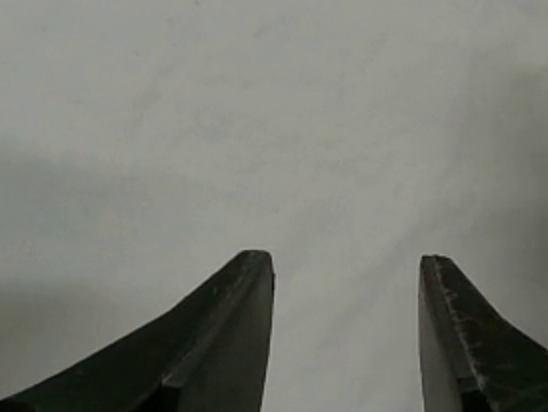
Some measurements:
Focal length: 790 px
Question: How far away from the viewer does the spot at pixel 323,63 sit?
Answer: 26cm

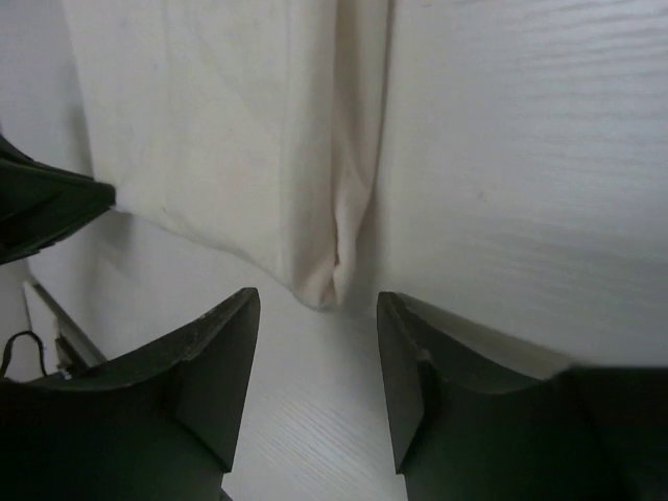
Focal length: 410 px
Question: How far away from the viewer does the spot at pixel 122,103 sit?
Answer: 28cm

